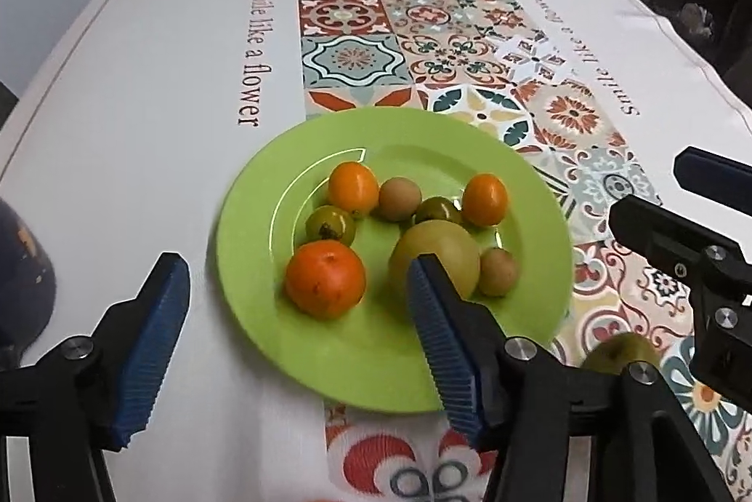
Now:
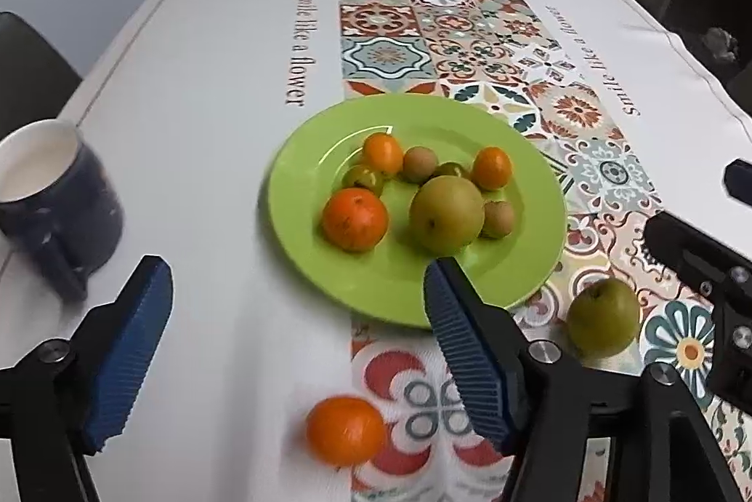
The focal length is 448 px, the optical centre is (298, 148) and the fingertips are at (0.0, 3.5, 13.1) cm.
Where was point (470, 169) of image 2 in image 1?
[459, 203]
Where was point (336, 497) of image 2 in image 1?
out of view
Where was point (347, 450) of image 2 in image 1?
out of view
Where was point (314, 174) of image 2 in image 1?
[273, 219]
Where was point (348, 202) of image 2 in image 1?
[316, 261]
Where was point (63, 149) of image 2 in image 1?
out of view
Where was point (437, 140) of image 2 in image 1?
[417, 163]
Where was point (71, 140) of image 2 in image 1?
out of view
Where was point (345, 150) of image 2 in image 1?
[308, 185]
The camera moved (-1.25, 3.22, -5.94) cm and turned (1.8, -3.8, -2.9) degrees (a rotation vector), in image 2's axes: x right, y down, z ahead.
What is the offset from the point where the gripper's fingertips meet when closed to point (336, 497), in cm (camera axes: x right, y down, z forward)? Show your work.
In image 1: out of view, so can't triangulate
Depth by eye ≈ 17.8 cm
Right of the camera ≈ 2.0 cm
Down from the camera ≈ 17.9 cm
From the fingertips = (right, down, depth) − fingertips = (2.0, 17.9, 17.8) − (0.0, 3.5, 13.1) = (2.0, 14.4, 4.7) cm
Would the fingertips close on that exact spot? no
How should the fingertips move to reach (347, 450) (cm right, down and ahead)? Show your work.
In image 1: out of view, so can't triangulate
Depth by eye ≈ 17.4 cm
Right of the camera ≈ 2.3 cm
Down from the camera ≈ 14.1 cm
From the fingertips = (right, down, depth) − fingertips = (2.3, 14.1, 17.4) − (0.0, 3.5, 13.1) = (2.3, 10.6, 4.3) cm
Would the fingertips close on that exact spot? no
